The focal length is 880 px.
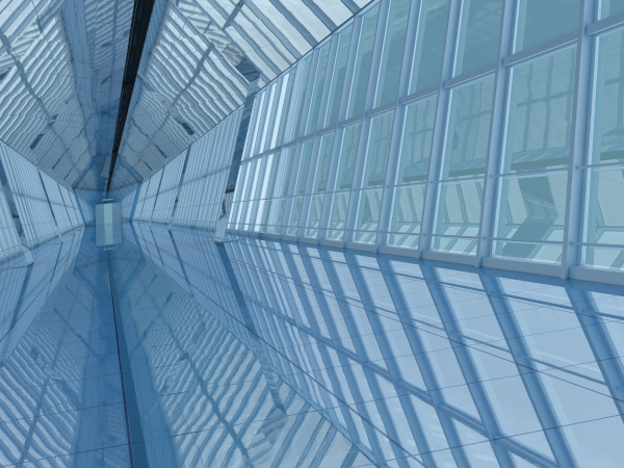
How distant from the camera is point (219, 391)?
5446mm

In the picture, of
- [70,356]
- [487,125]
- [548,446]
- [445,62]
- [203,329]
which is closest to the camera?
[548,446]

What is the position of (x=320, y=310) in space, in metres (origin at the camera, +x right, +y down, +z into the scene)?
(0.08, 0.61, 8.38)

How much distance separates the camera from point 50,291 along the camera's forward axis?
46.4 feet

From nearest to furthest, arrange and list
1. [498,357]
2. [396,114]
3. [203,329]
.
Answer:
[498,357]
[203,329]
[396,114]

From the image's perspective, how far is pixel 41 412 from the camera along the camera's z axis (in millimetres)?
5474

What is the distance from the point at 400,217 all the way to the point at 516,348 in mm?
24412

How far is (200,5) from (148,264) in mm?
6886

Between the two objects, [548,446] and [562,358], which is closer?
[548,446]

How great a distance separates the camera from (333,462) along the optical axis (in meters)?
3.87

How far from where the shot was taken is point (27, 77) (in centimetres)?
1911

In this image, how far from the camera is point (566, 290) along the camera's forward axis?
7.79 metres

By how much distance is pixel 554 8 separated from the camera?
3722cm

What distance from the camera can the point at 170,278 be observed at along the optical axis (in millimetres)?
14101

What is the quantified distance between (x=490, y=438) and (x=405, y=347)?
218 centimetres

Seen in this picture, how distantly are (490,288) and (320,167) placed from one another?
83.4 ft

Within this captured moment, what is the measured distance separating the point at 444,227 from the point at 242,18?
17.0m

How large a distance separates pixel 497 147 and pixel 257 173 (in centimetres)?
1452

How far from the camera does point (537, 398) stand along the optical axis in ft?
14.5

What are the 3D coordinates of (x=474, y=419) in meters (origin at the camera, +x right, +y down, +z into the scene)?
(0.69, 0.73, 4.22)

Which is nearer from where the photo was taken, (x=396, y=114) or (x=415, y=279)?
(x=415, y=279)

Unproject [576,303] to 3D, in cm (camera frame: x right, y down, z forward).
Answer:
(195, 47, 706)

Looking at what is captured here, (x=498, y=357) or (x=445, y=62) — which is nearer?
(x=498, y=357)
